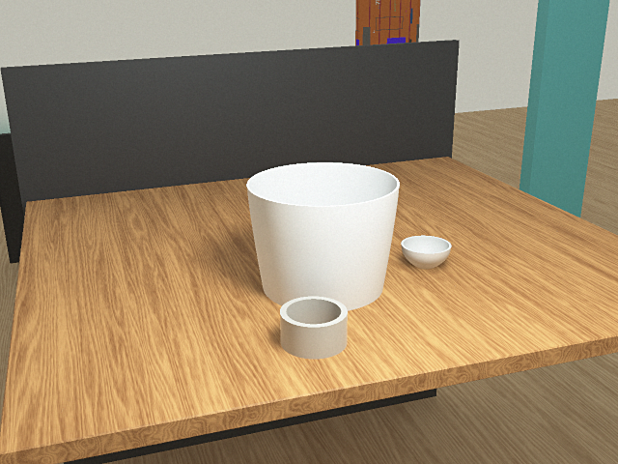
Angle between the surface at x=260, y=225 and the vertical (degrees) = 6°
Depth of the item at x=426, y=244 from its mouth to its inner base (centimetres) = 3.7 cm
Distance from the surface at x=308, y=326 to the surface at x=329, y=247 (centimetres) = 13.7 cm
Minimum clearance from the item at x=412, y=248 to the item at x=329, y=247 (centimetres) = 5.1 cm
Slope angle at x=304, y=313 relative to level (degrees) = 90°
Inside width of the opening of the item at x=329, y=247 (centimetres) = 23.0 cm
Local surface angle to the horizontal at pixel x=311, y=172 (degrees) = 86°
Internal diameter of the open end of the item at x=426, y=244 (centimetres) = 7.7 cm
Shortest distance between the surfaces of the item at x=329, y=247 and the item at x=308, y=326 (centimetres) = 3.5 cm
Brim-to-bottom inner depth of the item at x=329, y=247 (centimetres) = 16.9 cm
